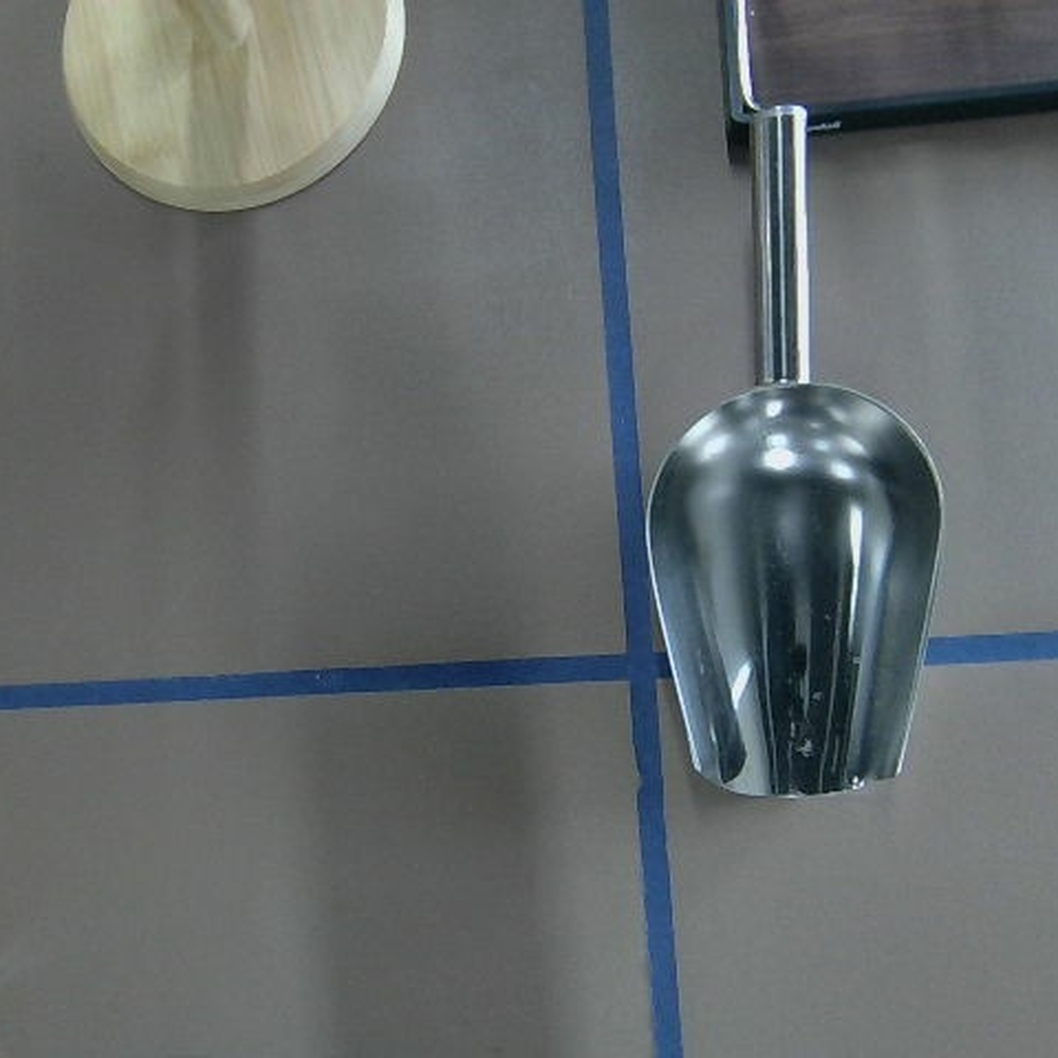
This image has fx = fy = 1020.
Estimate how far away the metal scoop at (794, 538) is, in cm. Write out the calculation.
Real size ≈ 23.9 cm
Opposite edges: (794, 106), (794, 794)
Size in the image = 794 - 106 = 688 px
Depth = focal length * real size / size in the image = 1020 * 23.9 / 688 = 35.4 cm
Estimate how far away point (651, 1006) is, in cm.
37.4
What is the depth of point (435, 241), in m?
0.421
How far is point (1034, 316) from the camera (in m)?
0.381
